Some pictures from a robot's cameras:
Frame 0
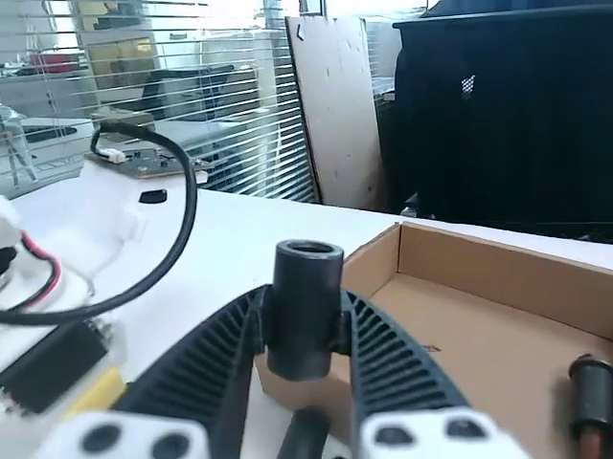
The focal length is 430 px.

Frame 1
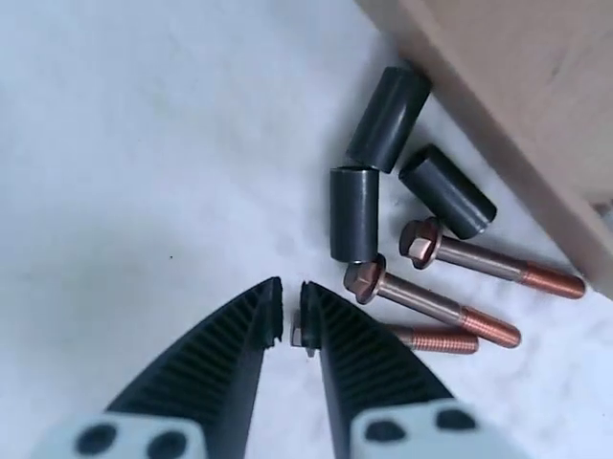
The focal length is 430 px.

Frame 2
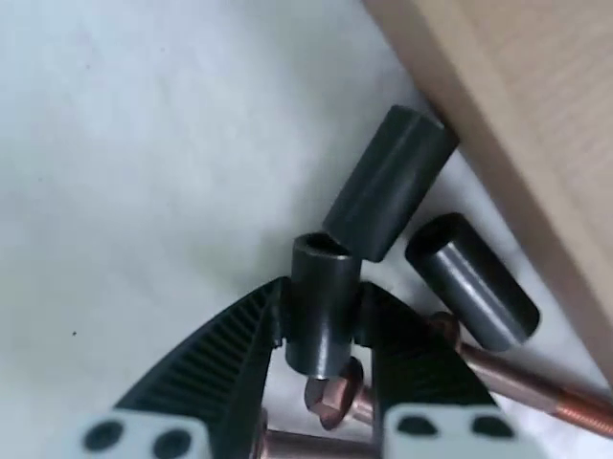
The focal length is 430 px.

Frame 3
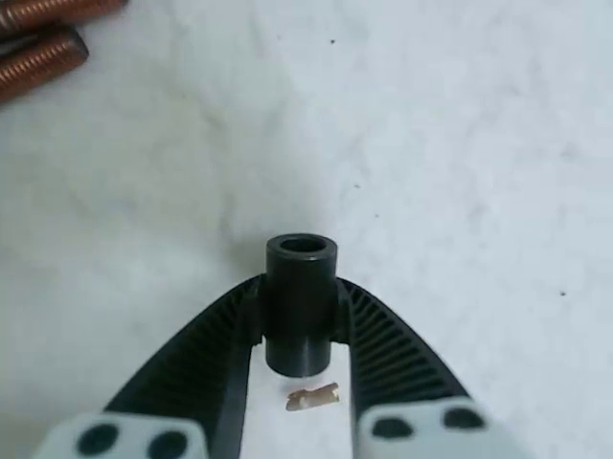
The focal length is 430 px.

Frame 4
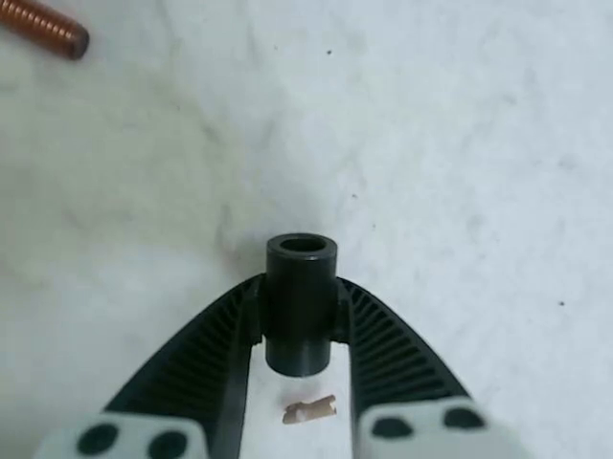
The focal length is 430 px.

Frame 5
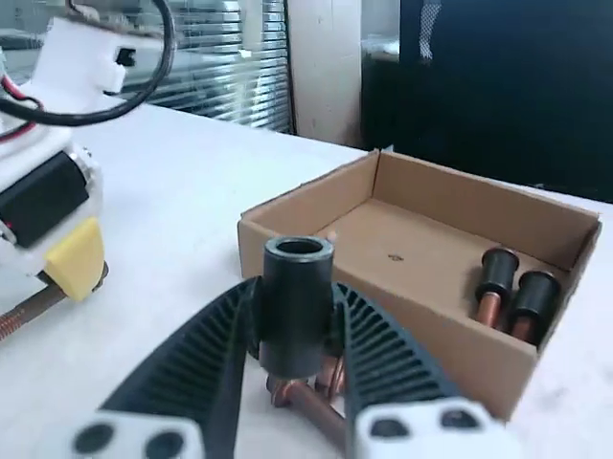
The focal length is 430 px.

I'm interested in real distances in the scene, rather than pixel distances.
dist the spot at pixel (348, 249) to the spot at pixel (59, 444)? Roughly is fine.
25 cm

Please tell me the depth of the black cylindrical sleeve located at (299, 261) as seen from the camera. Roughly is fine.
11 cm

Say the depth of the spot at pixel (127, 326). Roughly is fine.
24 cm

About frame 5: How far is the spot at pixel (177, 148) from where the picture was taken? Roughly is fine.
53 cm

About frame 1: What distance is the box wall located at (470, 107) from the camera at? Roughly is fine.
14 cm

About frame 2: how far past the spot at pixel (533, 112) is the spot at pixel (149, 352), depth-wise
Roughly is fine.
2 cm

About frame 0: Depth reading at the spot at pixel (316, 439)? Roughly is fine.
20 cm

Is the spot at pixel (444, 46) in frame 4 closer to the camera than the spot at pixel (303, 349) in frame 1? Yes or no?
yes

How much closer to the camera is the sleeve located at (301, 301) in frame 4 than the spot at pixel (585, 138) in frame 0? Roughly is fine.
43 cm

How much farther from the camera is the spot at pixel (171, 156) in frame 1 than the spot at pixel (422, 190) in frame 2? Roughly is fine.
7 cm

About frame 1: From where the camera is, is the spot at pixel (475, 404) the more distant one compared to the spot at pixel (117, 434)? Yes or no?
yes

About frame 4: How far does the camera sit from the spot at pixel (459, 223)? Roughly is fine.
14 cm

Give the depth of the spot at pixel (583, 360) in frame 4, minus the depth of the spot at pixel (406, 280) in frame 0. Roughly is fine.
-18 cm

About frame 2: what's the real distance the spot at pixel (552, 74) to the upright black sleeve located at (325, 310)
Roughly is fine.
8 cm

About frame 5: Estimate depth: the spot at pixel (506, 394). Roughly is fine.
18 cm

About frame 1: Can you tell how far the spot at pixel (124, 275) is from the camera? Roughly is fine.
18 cm

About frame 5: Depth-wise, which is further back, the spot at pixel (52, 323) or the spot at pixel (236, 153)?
the spot at pixel (236, 153)

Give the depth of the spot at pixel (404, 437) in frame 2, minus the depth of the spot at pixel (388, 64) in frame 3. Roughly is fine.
-5 cm

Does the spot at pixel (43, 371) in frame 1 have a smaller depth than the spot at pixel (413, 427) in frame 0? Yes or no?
no

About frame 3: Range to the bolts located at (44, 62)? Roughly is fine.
12 cm

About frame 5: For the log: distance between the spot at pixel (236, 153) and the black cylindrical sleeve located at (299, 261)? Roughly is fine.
43 cm

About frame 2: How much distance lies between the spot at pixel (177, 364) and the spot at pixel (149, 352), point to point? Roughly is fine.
4 cm

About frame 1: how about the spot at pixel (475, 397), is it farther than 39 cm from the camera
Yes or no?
no

